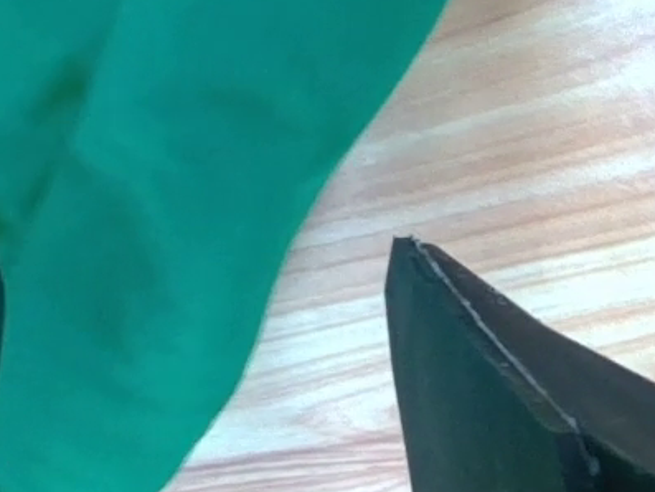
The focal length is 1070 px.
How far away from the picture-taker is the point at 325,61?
18.2 cm

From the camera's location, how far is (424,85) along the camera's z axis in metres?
0.195

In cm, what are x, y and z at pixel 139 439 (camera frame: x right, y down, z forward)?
(-3.9, 3.9, 21.9)

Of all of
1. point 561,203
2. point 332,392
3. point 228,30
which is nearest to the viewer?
point 228,30

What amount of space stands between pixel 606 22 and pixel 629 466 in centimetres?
12.6

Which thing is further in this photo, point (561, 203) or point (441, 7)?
point (561, 203)

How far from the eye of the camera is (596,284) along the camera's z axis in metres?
0.210

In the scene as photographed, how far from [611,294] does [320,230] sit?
5.6cm

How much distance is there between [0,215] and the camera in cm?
21.3

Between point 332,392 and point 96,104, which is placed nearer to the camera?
point 96,104

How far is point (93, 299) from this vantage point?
204 mm

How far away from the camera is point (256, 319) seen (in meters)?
0.213

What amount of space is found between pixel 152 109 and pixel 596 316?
94 millimetres

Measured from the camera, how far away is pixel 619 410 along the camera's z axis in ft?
0.295

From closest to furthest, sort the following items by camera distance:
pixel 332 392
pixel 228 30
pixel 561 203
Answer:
pixel 228 30
pixel 561 203
pixel 332 392

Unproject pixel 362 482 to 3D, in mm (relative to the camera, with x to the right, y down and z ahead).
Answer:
(7, 51, 241)

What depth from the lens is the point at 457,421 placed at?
0.112 meters

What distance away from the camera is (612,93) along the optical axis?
0.628ft

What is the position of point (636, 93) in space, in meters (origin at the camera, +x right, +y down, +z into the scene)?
(0.053, -0.027, 0.191)

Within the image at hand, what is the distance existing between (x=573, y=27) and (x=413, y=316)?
0.077 m

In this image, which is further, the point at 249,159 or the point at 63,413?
the point at 63,413

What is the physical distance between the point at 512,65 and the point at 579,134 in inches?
0.70

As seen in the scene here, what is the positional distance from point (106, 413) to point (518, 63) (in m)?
0.105
